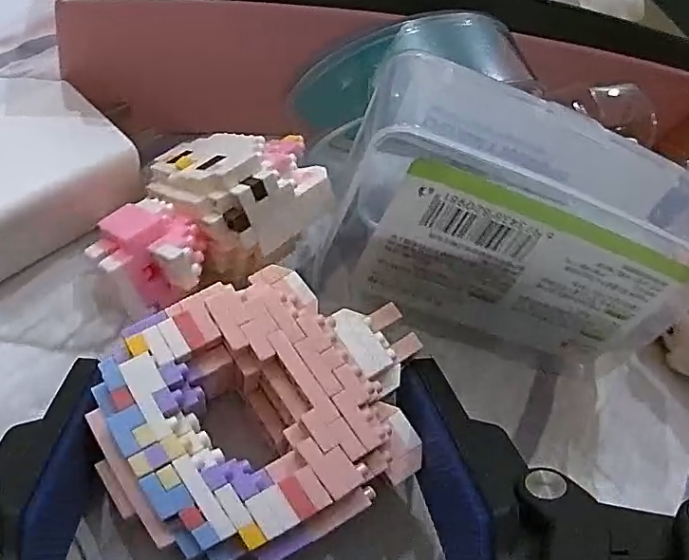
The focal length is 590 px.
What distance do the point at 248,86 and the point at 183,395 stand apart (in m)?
0.096

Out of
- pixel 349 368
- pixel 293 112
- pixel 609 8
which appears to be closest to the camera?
pixel 349 368

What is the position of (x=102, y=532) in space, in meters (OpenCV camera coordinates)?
(-0.044, 0.049, 0.097)

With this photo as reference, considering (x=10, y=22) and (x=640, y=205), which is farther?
(x=10, y=22)

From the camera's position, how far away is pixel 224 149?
0.129m

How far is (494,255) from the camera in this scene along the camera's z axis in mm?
122

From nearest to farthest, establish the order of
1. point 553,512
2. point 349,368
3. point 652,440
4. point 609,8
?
point 553,512 → point 349,368 → point 652,440 → point 609,8

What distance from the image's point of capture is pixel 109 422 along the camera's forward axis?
0.093m

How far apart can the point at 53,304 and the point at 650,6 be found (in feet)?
1.010

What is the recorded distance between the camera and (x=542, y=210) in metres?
0.110

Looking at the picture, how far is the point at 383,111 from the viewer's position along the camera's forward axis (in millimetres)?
110

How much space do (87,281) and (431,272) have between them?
0.079 m

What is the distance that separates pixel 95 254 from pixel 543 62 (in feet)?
0.477

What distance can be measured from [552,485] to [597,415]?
0.248 ft

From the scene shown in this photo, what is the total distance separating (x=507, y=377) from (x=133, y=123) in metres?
0.127

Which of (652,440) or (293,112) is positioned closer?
(652,440)

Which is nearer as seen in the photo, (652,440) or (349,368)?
(349,368)

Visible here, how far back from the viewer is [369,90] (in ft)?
0.513

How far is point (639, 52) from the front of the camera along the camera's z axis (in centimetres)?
18.1

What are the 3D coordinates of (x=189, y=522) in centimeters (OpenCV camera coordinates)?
(-2.4, 4.0, 8.7)

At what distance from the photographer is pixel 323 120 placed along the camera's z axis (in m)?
0.169

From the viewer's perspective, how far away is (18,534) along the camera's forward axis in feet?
0.215

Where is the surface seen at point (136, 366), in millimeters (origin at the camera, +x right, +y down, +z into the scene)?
(-36, 16, 97)
